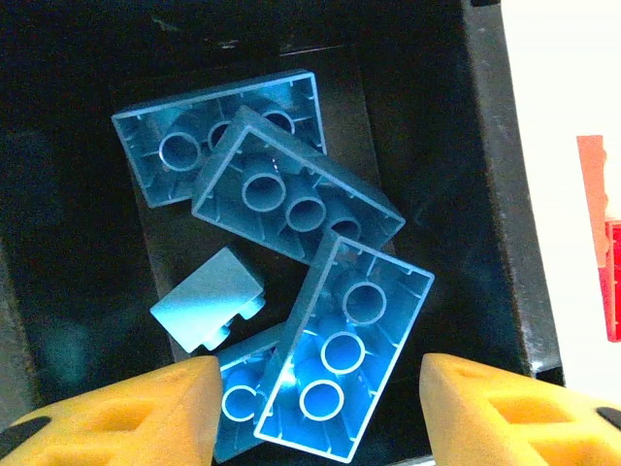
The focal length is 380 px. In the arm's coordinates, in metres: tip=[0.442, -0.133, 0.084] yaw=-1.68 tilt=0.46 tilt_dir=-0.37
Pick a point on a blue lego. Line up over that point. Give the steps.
Blue lego: pixel (361, 298)
Spot straight below the gripper: (310, 343)
Error right in the picture ~ 0.017 m
Error up in the picture ~ 0.014 m
Picture right, in the arm's axes = (cos(yaw), sin(yaw)) = (cos(-1.68), sin(-1.68)) = (-0.109, -0.994)
Picture up, in the arm's axes = (-sin(yaw), cos(yaw)) = (0.994, -0.109)
Move = error right * picture right + error up * picture up = 0.017 * (-0.109, -0.994) + 0.014 * (0.994, -0.109) = (0.012, -0.018) m
Goal = tip + move = (0.442, -0.133) + (0.012, -0.018) = (0.454, -0.151) m
Distance to move = sqrt(0.012**2 + (-0.018)**2) = 0.022 m
Lined up before the move (within 0.02 m)? 0.022 >= 0.02, so no
